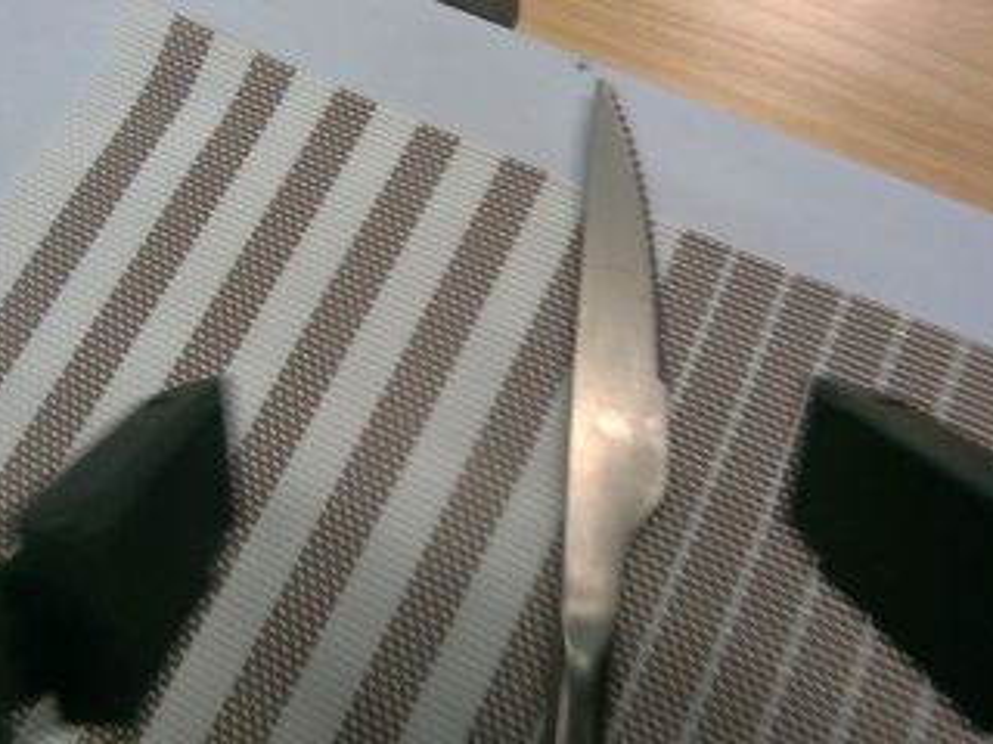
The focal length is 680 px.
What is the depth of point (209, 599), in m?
0.138
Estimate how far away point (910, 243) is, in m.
0.158
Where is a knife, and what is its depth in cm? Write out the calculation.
Pixel: (622, 401)
Edges: (573, 411), (665, 418)
Size in pixels = √((665 − 573)² + (418 − 411)²) = 92 px
Real size ≈ 2.0 cm
Depth = focal length × real size ÷ size in pixels = 680 × 2.0 ÷ 92 = 14.8 cm
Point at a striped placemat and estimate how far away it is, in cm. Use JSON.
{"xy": [256, 234], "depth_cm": 16.0}
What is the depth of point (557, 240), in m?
0.158
